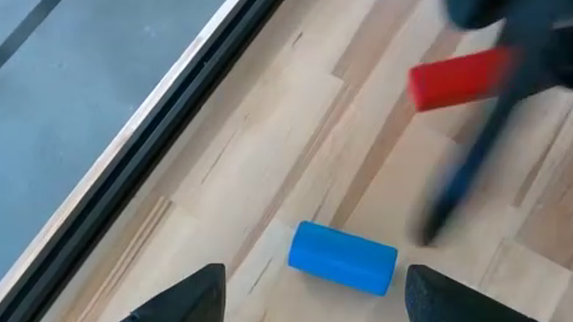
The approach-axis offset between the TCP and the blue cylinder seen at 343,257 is 0.124 meters.
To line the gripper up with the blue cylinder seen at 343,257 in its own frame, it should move 0.023 meters right and 0.052 meters down.
